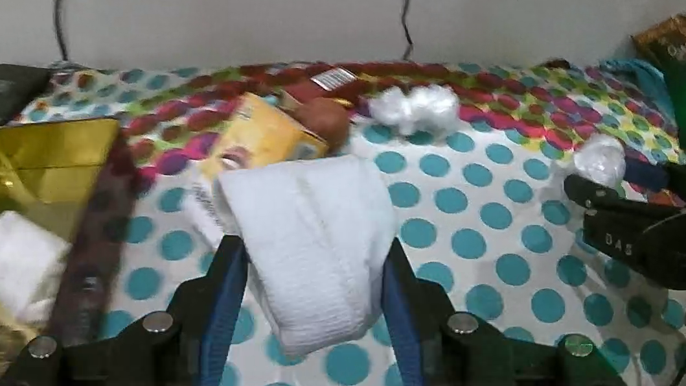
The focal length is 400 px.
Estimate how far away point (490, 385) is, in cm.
5.4
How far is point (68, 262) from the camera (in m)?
0.171
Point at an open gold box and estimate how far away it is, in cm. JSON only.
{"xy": [11, 158], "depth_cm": 28.1}
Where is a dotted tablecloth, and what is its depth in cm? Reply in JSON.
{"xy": [479, 275], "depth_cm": 21.9}
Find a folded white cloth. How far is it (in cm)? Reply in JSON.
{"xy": [316, 229], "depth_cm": 10.6}
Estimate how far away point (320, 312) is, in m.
0.101
